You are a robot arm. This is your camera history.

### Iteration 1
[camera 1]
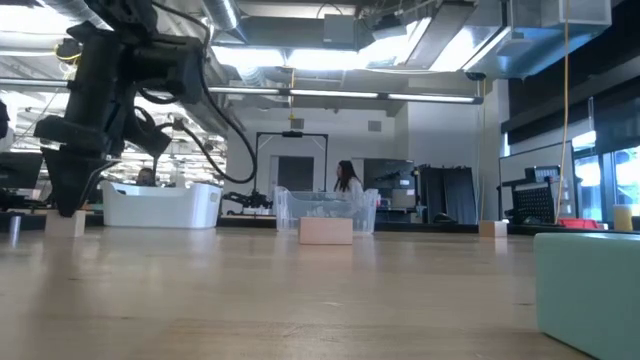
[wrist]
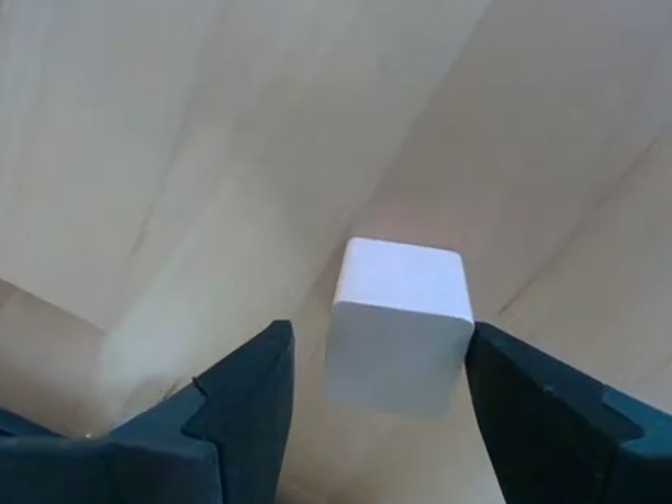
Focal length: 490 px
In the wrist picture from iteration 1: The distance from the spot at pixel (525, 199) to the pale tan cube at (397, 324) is 44 millimeters.

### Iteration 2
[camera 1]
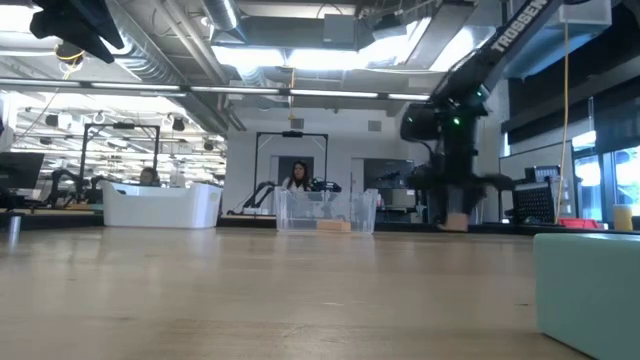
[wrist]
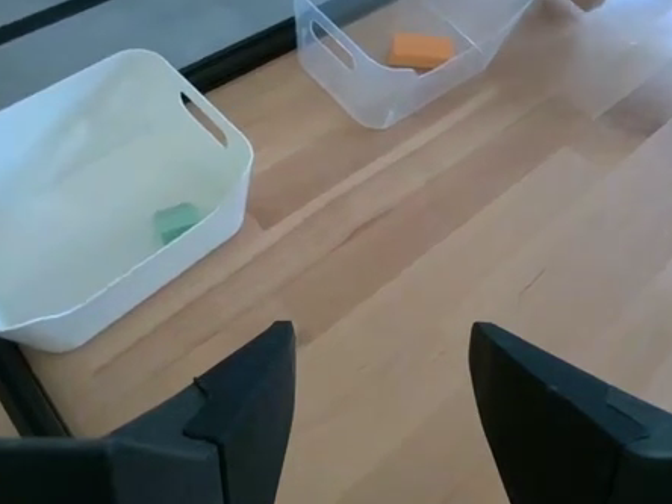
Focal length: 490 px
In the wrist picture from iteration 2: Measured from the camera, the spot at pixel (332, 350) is 350 millimeters away.
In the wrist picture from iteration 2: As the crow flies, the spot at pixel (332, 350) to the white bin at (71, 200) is 224 millimeters.

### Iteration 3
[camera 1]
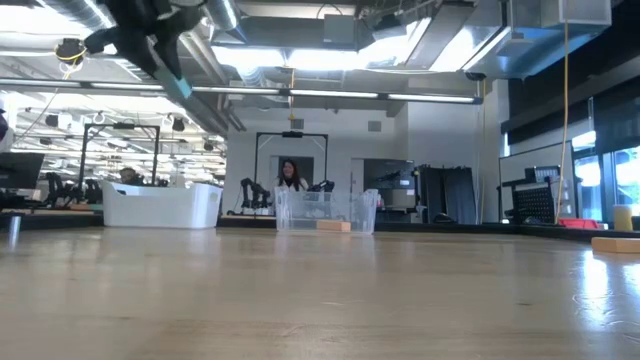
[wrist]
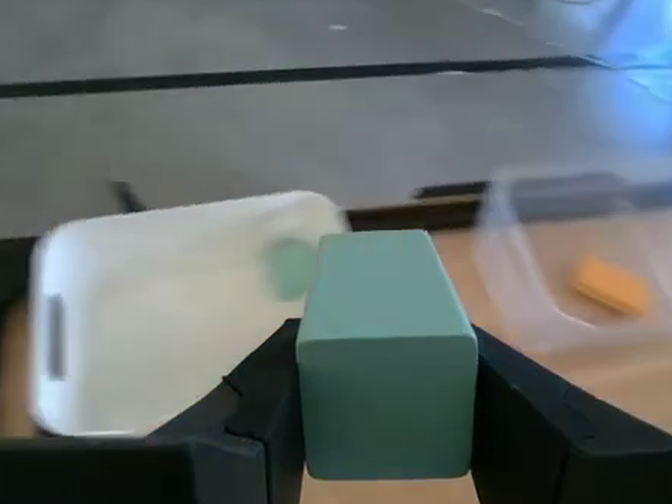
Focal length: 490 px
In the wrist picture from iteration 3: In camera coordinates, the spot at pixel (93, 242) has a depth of 319 millimeters.
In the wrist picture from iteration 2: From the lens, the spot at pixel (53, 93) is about 322 millimeters away.
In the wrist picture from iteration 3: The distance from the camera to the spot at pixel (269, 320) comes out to 377 millimeters.
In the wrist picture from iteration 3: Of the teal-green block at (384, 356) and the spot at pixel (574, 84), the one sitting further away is the spot at pixel (574, 84).
